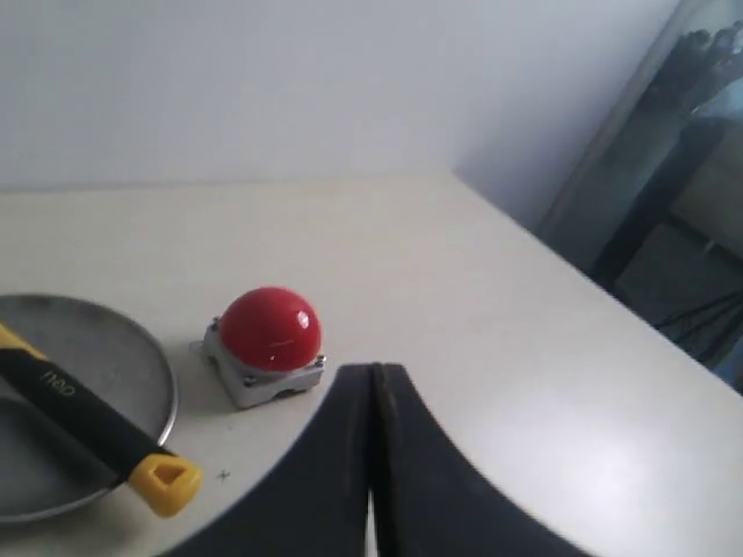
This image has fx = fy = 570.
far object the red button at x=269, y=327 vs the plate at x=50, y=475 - The red button.
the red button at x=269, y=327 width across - 8.5cm.
